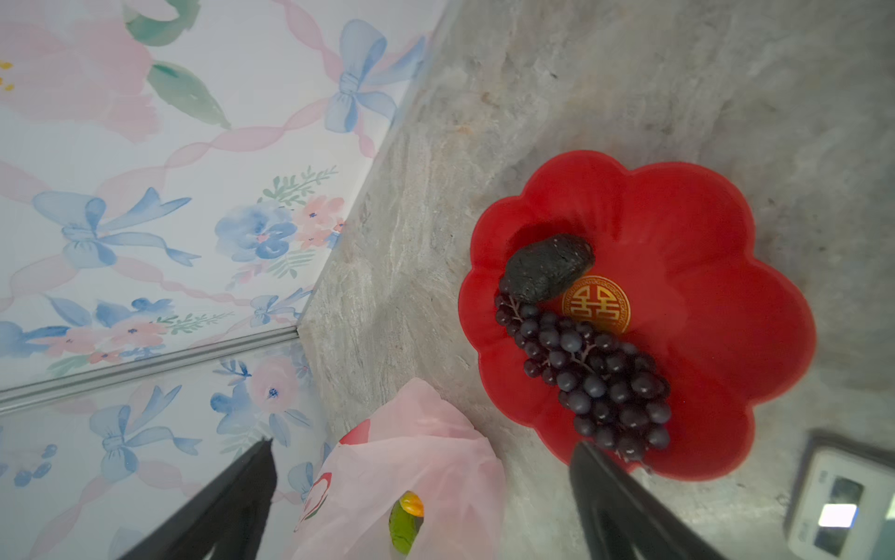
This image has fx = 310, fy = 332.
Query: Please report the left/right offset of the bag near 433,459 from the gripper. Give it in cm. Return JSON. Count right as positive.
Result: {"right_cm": 1.2}
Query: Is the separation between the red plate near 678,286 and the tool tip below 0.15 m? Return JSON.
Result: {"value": false}
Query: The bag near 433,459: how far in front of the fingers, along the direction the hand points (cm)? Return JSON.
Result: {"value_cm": 13.0}
